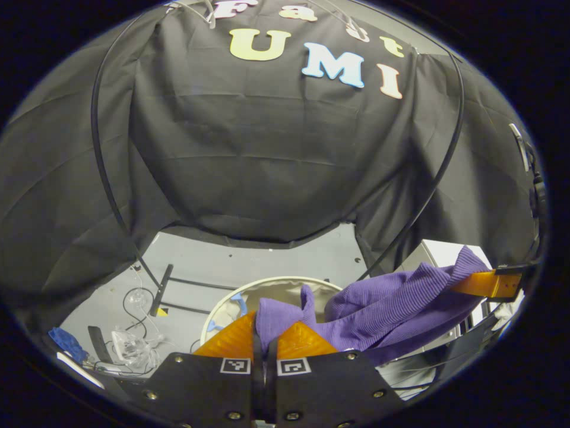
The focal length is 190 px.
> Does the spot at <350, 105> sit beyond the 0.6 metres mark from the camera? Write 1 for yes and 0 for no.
1
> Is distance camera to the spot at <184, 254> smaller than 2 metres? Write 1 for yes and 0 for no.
1
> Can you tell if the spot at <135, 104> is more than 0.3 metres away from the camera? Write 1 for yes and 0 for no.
1
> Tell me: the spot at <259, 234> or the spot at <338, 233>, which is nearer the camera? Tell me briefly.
The spot at <259, 234> is in front.
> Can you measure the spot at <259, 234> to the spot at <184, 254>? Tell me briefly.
Around 0.423 metres.
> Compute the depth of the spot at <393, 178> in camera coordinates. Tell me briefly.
Looks like 1.090 metres.
